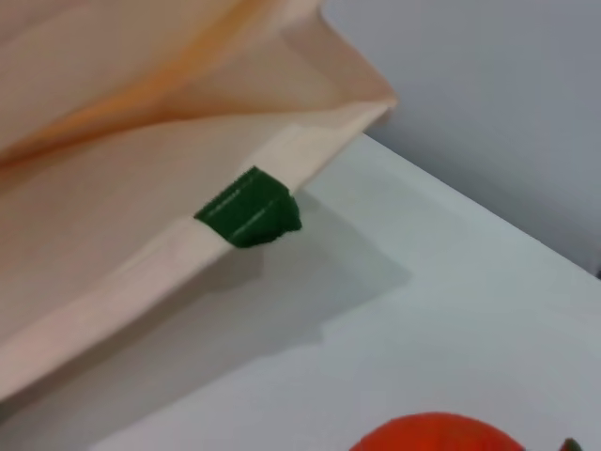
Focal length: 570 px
true distance the surface at [532, 325] to the surface at [55, 103]: 266 mm.
camera range to the white handbag at [114, 254]: 266 mm.
